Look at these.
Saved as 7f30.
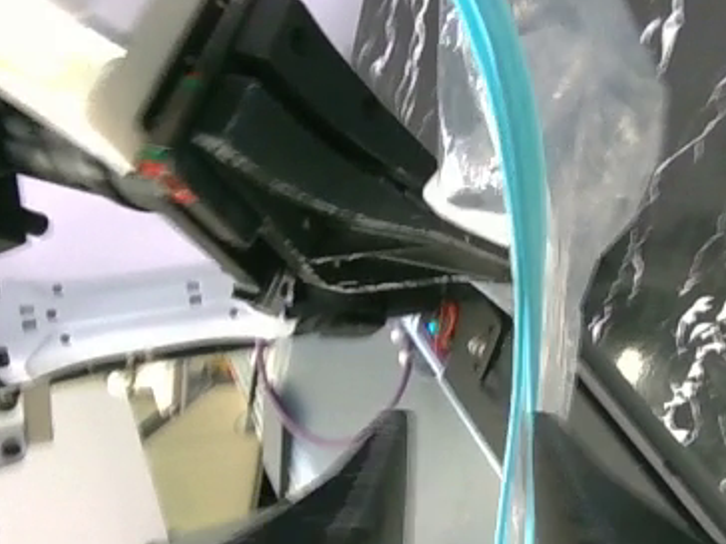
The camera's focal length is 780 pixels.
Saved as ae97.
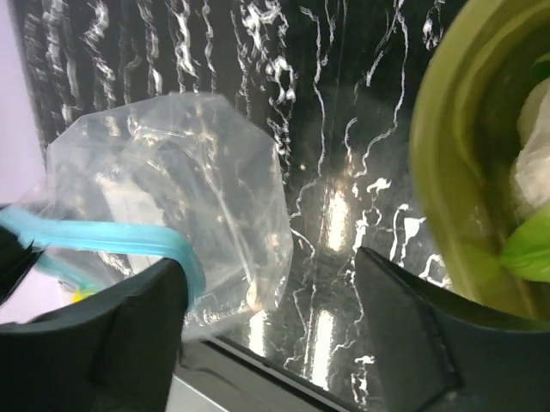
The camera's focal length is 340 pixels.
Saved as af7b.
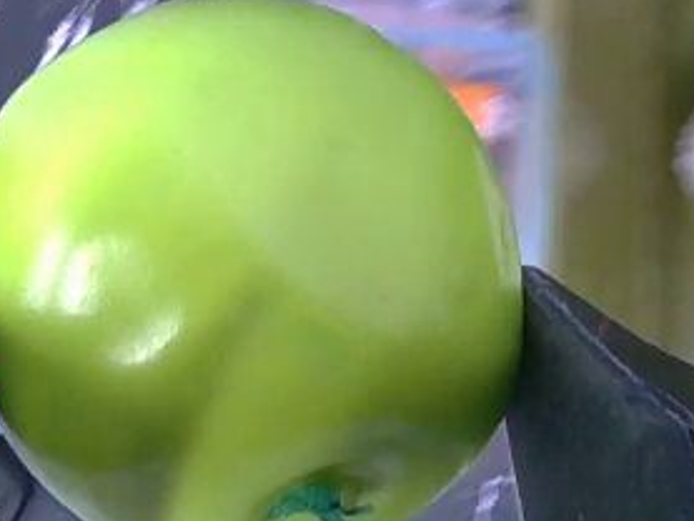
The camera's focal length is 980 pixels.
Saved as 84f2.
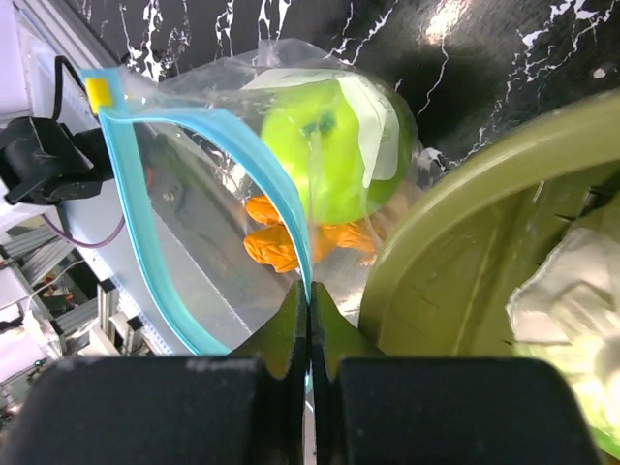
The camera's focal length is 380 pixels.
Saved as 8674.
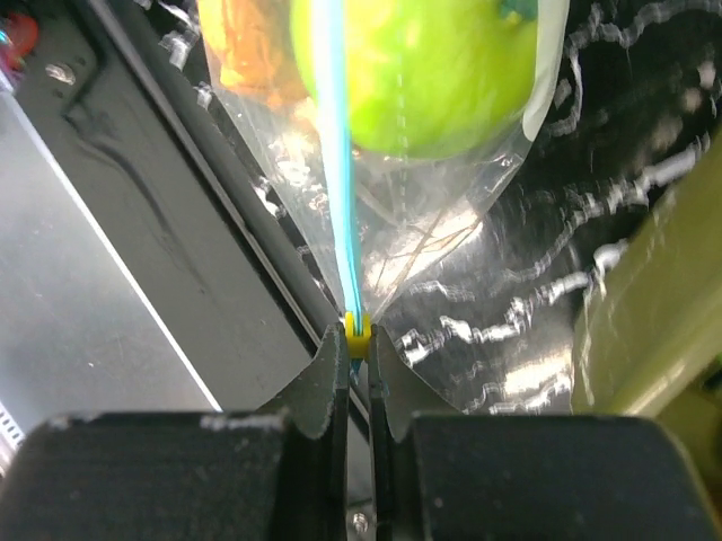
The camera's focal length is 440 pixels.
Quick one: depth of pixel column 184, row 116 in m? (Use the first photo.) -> roughly 0.220 m
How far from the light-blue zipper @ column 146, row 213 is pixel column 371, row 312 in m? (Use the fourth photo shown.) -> roughly 0.140 m
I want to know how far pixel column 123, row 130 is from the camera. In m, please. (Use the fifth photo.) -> roughly 0.353 m
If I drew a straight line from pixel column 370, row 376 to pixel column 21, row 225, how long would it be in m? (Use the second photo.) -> roughly 0.376 m
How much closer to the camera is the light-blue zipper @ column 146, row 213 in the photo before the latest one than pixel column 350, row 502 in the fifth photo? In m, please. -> 0.182 m
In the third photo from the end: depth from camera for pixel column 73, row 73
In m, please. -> roughly 0.119 m
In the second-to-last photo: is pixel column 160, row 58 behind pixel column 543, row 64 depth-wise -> yes
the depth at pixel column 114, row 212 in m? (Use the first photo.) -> roughly 0.878 m
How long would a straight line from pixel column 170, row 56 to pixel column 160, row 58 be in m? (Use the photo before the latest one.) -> roughly 0.020 m
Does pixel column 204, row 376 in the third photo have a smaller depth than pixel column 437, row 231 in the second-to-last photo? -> no
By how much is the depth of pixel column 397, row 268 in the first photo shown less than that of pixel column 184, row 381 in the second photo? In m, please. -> 0.337 m
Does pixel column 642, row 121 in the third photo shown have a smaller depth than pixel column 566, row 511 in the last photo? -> no
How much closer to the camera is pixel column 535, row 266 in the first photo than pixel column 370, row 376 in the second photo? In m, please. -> 0.221 m
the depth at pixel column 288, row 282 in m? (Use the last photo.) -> roughly 0.343 m
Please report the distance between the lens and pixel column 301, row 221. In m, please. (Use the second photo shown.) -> roughly 0.376 m
